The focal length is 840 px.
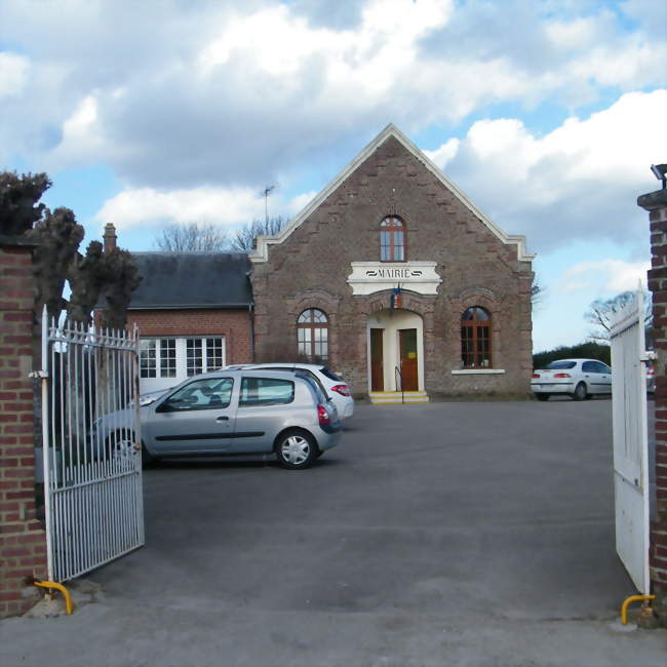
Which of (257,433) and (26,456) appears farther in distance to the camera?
(257,433)

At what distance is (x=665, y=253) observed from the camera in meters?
5.48

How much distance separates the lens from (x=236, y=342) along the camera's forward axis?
29984 mm

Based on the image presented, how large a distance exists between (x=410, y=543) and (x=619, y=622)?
2.72m

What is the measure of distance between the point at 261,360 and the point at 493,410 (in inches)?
324

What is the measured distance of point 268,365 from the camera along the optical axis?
17.6 m

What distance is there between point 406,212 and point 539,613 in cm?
2509

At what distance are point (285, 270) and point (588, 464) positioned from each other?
17.8 meters

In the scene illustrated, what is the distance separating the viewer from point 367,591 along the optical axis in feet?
21.3

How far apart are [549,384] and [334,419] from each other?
1834 centimetres

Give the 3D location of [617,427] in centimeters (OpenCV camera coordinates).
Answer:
(230, 76, 685)

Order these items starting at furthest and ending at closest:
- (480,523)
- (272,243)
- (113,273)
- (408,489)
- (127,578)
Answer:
(272,243) → (113,273) → (408,489) → (480,523) → (127,578)

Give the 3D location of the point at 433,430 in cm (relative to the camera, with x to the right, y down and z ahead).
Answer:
(230, 223, 1939)

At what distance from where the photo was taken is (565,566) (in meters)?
7.02

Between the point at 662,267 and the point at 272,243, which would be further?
the point at 272,243

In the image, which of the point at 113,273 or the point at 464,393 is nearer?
the point at 113,273

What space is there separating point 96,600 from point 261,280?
23418 mm

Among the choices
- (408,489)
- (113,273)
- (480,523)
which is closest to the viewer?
(480,523)

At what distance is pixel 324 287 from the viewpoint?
29578 millimetres

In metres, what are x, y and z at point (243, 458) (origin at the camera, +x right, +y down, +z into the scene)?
(-1.55, 2.16, 14.59)

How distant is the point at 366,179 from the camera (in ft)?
98.4

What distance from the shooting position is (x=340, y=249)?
2977 centimetres

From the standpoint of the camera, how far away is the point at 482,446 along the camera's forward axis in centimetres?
1598
